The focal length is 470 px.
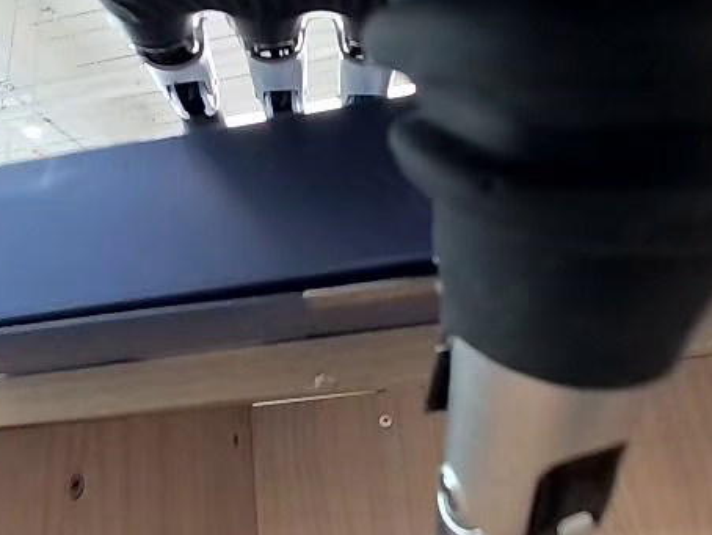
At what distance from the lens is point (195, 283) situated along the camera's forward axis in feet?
0.29

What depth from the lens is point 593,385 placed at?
6.4cm

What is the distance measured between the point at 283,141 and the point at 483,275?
6.1cm

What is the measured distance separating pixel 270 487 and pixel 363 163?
0.38m

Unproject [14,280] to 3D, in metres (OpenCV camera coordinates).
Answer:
(-0.076, 0.003, 0.104)

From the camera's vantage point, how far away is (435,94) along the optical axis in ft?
0.20

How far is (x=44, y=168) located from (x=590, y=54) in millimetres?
120

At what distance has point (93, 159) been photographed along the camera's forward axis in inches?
4.49

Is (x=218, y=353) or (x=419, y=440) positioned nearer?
(x=218, y=353)

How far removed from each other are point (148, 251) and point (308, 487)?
0.37 m

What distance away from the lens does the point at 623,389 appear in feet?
0.22

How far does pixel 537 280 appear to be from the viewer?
0.06m

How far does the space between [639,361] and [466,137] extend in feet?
0.12

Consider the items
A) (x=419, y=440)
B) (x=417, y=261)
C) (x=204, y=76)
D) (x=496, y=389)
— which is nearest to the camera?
(x=496, y=389)

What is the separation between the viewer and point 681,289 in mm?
58

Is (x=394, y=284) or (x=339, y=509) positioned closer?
(x=394, y=284)

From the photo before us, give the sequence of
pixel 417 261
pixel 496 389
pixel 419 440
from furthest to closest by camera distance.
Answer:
pixel 419 440
pixel 417 261
pixel 496 389

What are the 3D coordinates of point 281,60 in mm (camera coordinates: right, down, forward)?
(-19, -53, 121)

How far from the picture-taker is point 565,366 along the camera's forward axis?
0.06m

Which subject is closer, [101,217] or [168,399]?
[101,217]

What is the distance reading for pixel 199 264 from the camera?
0.299 feet

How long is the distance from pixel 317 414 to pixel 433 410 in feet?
1.13

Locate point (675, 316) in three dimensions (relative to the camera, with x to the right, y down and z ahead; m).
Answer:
(0.040, 0.006, 0.061)
